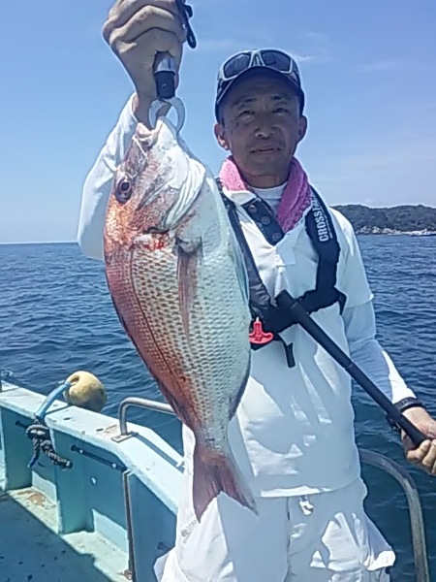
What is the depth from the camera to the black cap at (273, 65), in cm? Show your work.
Edges: (216, 90), (303, 91)
Physical size parallel to the image plane ≈ 17.3 cm
Apparent size = √((303 - 216)² + (91 - 90)²) = 87 px
Focal length ≈ 470 px
Distance from the camera = focal length · physical size / apparent size = 470 · 17.3 / 87 = 93.5 cm
